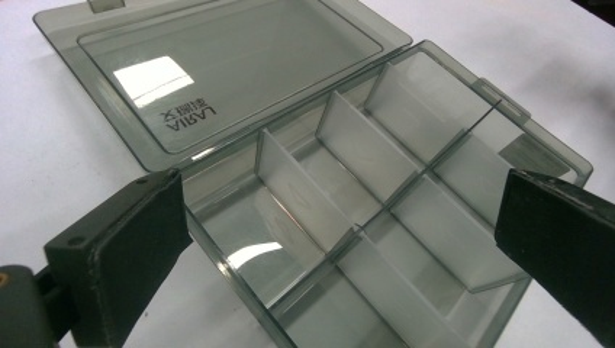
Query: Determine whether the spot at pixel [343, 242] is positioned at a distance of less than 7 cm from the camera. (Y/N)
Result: N
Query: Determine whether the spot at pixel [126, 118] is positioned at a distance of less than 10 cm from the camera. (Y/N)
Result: N
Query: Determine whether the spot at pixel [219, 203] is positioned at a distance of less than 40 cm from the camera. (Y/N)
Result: Y
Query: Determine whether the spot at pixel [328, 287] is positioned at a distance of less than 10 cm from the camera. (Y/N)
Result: N
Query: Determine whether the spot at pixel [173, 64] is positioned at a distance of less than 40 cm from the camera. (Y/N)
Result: Y
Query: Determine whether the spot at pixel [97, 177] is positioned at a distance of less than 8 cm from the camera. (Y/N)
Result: N
